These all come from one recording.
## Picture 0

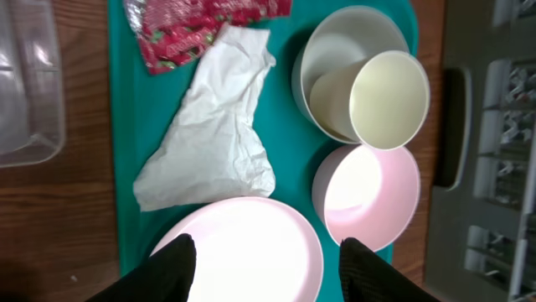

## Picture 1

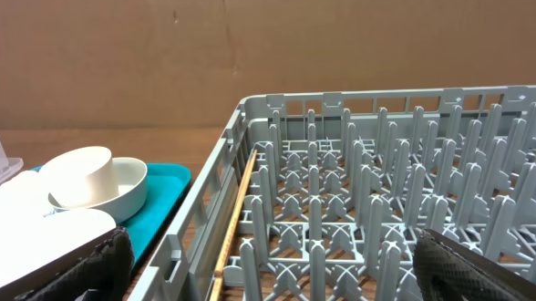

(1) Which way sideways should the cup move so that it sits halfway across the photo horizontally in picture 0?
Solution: left
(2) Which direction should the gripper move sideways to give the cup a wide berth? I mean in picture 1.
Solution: right
